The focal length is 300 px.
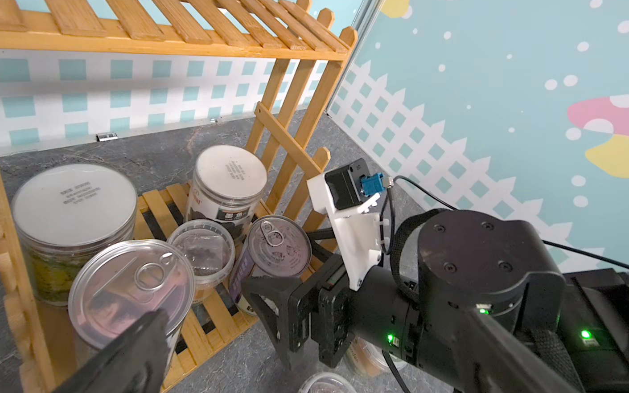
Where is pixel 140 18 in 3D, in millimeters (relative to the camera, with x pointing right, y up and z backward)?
(-103, 99, -164)

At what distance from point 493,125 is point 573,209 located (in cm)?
20.4

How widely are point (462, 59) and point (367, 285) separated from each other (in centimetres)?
57.6

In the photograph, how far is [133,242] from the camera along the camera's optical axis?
228 millimetres

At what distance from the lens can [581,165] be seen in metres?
0.560

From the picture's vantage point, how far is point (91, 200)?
255 mm

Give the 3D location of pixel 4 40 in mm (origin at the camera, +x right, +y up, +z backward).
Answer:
(-134, 63, -119)

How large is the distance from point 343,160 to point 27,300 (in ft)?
1.945

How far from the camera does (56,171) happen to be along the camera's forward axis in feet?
0.837

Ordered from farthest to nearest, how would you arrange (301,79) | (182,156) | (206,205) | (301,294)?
(182,156), (301,79), (206,205), (301,294)

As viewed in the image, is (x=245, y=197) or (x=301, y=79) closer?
(x=245, y=197)

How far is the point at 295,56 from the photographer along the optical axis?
0.822ft

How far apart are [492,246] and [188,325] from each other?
11.53 inches

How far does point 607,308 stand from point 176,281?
0.288 m

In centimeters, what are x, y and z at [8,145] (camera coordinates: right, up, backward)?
(-42.1, 6.7, -39.4)

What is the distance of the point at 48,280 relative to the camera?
250 mm

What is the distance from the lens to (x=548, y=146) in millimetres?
581

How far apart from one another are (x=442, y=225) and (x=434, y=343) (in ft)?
0.263

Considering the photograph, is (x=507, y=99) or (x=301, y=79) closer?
(x=301, y=79)

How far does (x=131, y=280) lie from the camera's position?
21.3 centimetres

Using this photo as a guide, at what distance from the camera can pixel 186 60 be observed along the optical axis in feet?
1.605

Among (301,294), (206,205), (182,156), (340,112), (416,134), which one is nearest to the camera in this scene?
(301,294)

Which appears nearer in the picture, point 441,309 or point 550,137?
point 441,309
